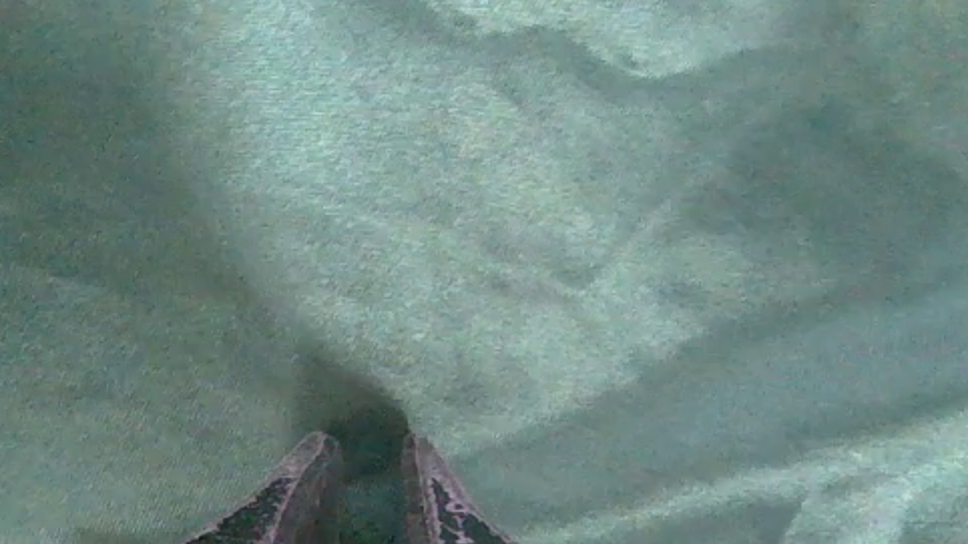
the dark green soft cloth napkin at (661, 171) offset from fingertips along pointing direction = 0.037 metres
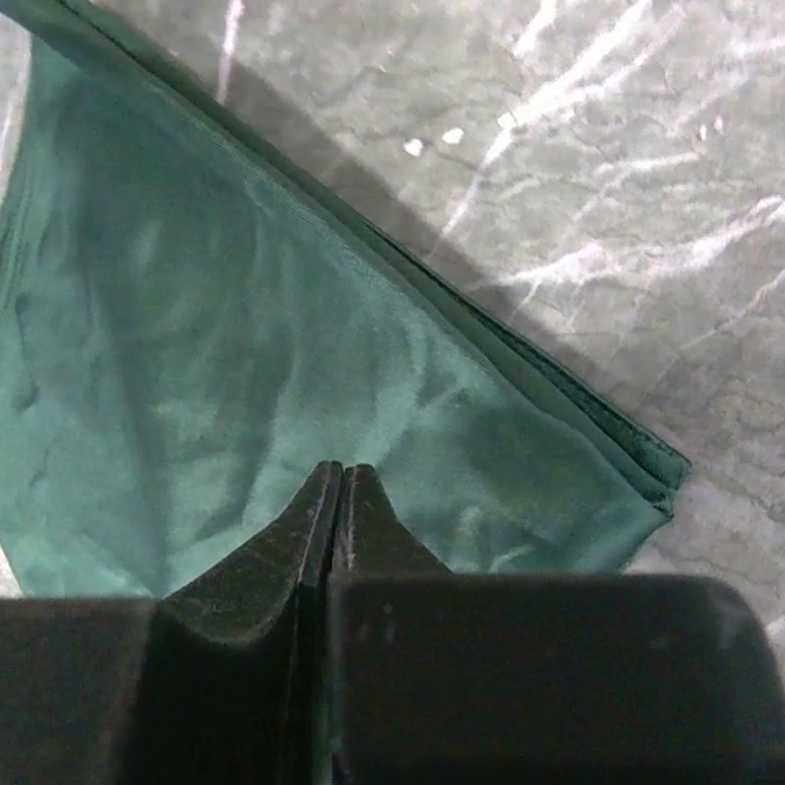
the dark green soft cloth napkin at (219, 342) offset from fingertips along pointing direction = 0.069 metres
